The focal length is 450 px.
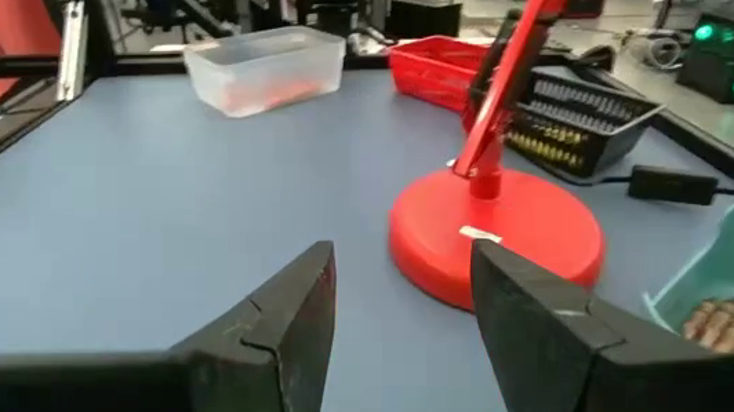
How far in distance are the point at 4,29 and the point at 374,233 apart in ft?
10.02

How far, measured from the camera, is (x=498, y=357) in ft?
0.30

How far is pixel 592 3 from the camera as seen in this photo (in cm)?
467.3

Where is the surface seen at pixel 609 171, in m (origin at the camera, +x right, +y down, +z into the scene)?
(0.226, -0.032, 0.421)

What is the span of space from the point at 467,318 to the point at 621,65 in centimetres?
389.9

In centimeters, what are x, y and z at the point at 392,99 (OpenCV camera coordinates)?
(3.3, -13.8, 58.3)

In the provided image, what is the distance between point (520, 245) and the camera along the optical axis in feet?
0.93

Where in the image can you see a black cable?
(671, 182)

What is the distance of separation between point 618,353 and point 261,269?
0.27 metres

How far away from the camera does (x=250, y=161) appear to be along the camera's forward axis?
433 mm

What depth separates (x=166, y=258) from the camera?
31.0cm

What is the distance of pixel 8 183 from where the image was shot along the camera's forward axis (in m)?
0.40

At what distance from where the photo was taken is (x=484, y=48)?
23.35 inches

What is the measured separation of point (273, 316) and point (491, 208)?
10.59 inches

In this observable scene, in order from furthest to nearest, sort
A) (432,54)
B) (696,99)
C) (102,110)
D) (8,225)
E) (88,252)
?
(696,99)
(432,54)
(102,110)
(8,225)
(88,252)

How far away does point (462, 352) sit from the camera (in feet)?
0.81

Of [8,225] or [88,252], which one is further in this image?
[8,225]
